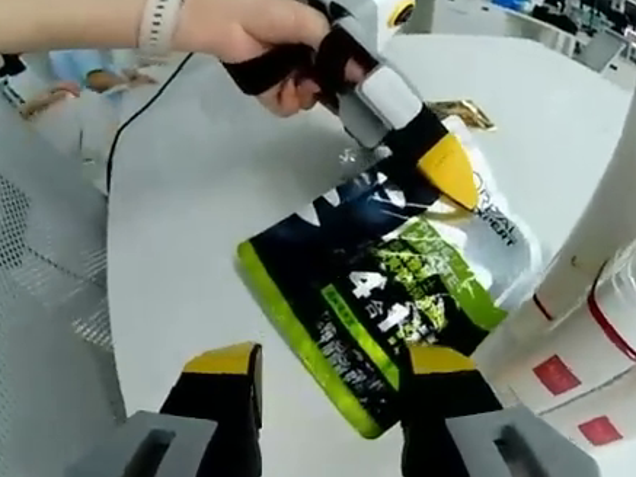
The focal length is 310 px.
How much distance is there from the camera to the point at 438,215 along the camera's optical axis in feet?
0.560

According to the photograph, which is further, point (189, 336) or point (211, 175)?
point (211, 175)

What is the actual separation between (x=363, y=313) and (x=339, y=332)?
1.4 centimetres

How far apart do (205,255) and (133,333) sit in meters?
0.065

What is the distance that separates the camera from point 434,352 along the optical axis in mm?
94

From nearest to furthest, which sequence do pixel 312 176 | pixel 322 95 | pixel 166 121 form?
pixel 322 95
pixel 312 176
pixel 166 121

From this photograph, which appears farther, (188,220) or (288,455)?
(188,220)

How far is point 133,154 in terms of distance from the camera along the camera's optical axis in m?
0.255

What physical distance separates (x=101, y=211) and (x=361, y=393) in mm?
234

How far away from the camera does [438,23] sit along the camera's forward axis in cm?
215.7

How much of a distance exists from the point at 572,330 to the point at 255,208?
184 mm

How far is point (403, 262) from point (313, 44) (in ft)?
0.430

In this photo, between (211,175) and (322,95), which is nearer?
(322,95)

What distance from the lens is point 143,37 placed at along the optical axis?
5.30 inches

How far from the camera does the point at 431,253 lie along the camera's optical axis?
15.9cm

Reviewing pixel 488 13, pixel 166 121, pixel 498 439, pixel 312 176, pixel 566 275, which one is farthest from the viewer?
pixel 488 13

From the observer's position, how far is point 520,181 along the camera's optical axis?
0.209m

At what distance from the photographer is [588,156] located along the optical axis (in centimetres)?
23.7

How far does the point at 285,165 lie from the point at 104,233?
0.157 metres

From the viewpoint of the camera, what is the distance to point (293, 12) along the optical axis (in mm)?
140

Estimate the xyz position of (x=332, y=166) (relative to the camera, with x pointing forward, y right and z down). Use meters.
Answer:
(0.226, 0.011, -0.054)

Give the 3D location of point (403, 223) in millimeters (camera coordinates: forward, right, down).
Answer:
(168, 48, -8)

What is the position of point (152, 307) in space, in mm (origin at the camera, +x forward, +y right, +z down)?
(152, -93, 40)
